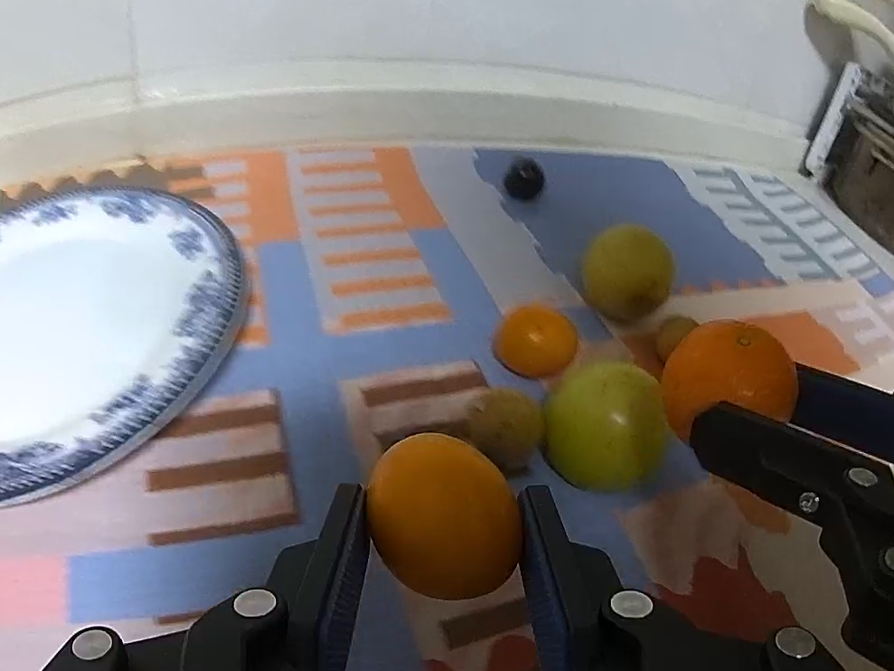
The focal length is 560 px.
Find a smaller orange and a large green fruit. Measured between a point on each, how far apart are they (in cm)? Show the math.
Smaller orange: at (446, 515), depth ≈ 10.5 cm
Large green fruit: at (606, 424), depth ≈ 18.4 cm
Difference across the image ≈ 5.7 cm
Depth difference = 18.4 − 10.5 = 7.9 cm
Total distance = √(difference across the image² + depth difference²) = √(5.7² + 7.9²) = 9.7 cm
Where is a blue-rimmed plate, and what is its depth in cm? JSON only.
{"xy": [51, 341], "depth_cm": 21.3}
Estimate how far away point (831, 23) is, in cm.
43.2
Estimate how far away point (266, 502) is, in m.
0.182
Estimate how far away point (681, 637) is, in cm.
6.8
